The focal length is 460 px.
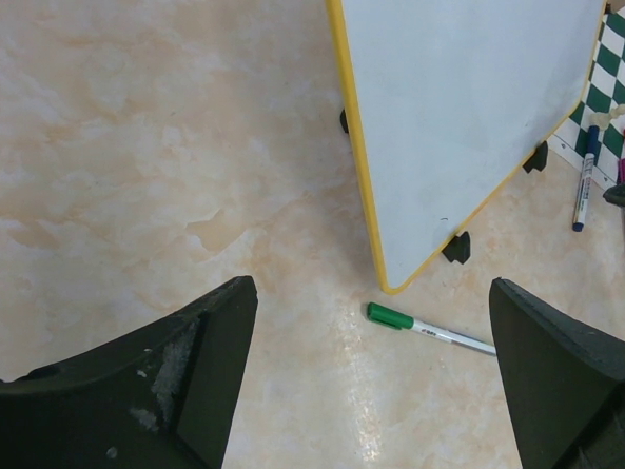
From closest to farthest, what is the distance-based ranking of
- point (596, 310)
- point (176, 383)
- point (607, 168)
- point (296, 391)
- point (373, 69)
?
point (176, 383)
point (373, 69)
point (296, 391)
point (596, 310)
point (607, 168)

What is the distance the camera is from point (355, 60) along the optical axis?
220 millimetres

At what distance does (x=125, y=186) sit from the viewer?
0.34m

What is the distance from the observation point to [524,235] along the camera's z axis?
1.469 feet

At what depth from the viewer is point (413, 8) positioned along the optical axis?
9.12 inches

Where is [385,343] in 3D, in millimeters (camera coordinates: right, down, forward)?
(61, 91, 376)

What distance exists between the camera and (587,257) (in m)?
0.47

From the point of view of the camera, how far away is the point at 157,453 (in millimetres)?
87

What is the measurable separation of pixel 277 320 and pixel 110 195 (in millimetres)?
148

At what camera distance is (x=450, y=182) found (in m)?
0.35

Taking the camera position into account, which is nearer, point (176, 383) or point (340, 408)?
point (176, 383)

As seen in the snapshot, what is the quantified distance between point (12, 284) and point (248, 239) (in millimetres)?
150

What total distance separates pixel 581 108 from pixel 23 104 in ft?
1.83

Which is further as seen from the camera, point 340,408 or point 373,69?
point 340,408

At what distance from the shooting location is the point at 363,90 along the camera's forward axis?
0.766 feet

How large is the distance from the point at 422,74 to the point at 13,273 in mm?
282

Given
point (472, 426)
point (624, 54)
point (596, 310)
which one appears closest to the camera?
point (472, 426)

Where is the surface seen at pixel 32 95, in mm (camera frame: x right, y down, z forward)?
(-190, -95, 333)

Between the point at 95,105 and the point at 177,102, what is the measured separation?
5.6cm

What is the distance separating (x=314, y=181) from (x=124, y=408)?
1.050ft

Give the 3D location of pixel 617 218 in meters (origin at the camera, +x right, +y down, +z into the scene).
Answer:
(0.363, -0.019, 0.500)

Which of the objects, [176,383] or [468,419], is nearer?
[176,383]

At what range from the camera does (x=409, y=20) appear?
0.23 meters
